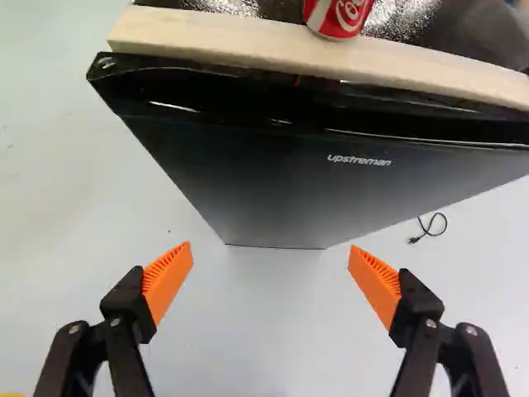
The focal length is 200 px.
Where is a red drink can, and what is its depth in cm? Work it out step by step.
Location: (338, 16)
Edge pixels: (304, 19), (365, 19)
Apparent size = 365 - 304 = 61 px
Physical size ≈ 5.2 cm
Distance from the camera = focal length × physical size / apparent size = 200 × 5.2 / 61 = 17.0 cm
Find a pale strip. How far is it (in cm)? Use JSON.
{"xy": [249, 42], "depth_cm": 16.6}
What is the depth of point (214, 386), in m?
0.707
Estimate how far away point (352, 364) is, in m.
0.787
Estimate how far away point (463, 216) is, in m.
1.083
